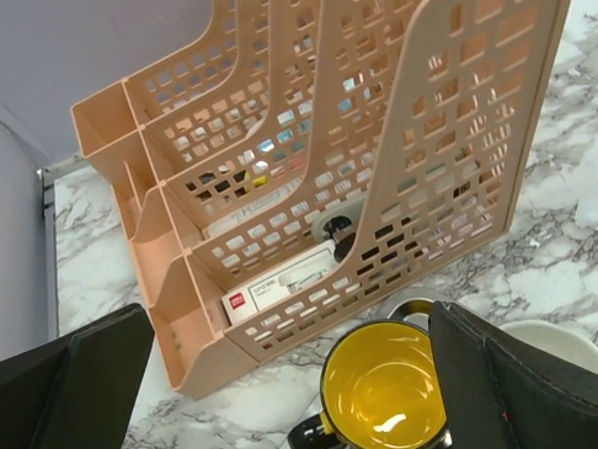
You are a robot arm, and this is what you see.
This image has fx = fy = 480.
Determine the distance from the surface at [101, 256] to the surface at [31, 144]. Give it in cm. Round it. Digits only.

19

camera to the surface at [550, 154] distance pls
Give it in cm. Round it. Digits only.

45

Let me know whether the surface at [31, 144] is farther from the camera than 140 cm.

No

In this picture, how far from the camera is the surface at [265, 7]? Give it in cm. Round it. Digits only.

44

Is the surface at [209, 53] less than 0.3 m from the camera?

No

